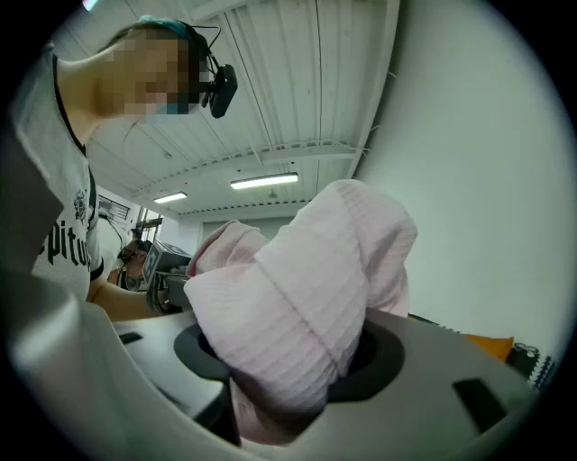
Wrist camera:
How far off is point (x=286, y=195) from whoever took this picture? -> Point (x=286, y=195) is at a depth of 3.73 m.
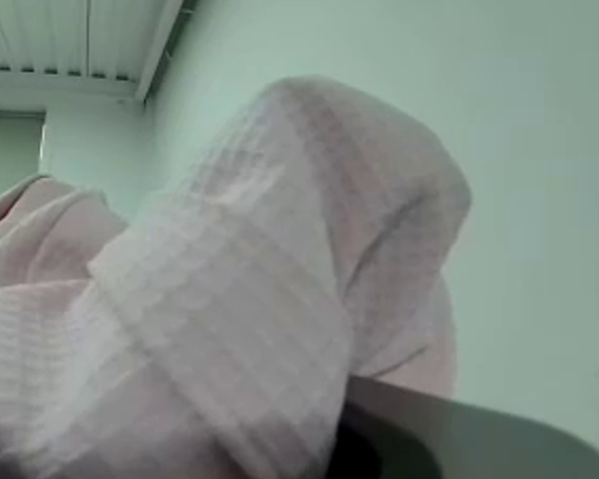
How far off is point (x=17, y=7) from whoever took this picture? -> Point (x=17, y=7) is at a depth of 1.35 m.
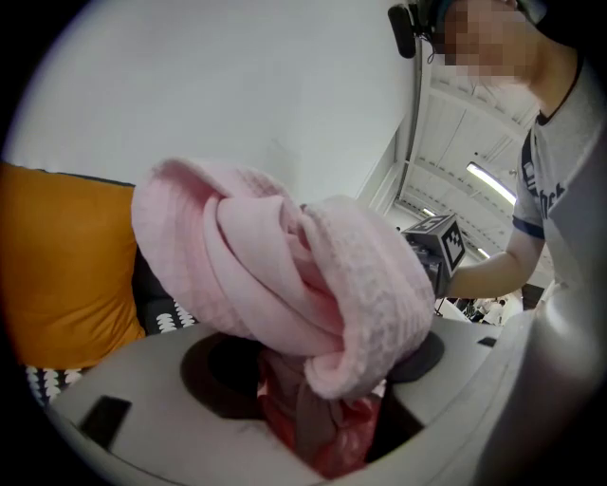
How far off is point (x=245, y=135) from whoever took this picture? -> Point (x=245, y=135) is at a depth of 0.36 m.
